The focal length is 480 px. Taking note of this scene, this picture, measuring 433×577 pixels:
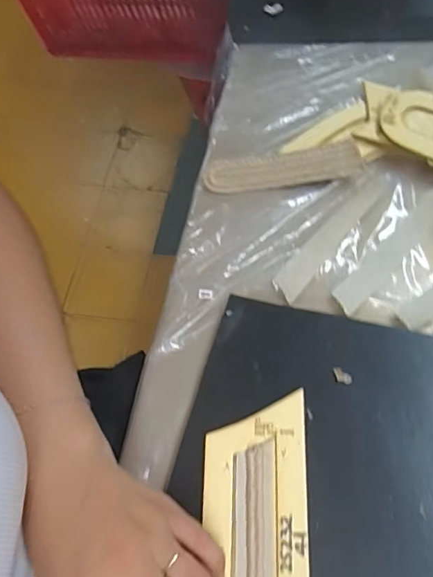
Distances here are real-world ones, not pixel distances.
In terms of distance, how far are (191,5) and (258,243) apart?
0.72 m

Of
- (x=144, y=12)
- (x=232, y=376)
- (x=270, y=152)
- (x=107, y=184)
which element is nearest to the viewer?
(x=232, y=376)

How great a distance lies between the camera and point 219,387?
36.2 centimetres

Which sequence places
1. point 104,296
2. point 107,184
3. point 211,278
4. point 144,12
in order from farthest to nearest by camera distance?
point 107,184, point 104,296, point 144,12, point 211,278

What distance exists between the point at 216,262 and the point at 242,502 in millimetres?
200

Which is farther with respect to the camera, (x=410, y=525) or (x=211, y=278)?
(x=211, y=278)

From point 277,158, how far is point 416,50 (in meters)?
0.20

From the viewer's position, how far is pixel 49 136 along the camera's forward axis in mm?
1969

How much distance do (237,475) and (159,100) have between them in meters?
1.62

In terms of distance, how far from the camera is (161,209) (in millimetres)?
1367

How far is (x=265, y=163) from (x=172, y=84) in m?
1.36

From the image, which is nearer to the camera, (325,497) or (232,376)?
(325,497)

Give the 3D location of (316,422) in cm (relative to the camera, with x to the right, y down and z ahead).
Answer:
(7.3, 9.7, 32.6)

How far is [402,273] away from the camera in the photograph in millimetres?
385

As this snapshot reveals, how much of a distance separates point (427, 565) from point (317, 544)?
0.07m

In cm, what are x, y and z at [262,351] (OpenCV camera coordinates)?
(3.7, 4.9, 35.9)

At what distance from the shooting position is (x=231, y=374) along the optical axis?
363mm

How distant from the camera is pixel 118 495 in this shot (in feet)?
0.94

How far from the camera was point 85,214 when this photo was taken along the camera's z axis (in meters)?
1.44

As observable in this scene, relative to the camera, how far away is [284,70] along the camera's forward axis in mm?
505

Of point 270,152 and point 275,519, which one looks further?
point 270,152

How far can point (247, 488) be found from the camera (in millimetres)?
314

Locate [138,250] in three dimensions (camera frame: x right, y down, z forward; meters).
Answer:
(-0.197, -0.096, 1.344)
